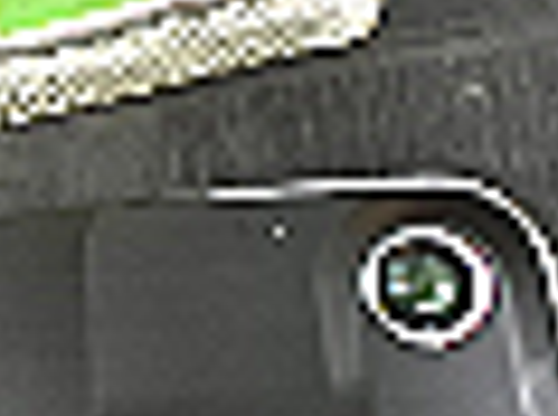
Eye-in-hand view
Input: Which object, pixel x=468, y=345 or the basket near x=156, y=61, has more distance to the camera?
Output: The basket near x=156, y=61.
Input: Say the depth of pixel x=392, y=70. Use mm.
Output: 704 millimeters.
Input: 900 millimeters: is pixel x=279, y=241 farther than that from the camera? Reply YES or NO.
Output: NO.
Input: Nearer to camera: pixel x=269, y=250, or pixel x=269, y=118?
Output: Pixel x=269, y=250.
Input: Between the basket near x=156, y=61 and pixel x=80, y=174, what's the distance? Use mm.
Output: 153 millimeters.
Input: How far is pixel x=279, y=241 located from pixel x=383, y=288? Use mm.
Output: 56 millimeters.
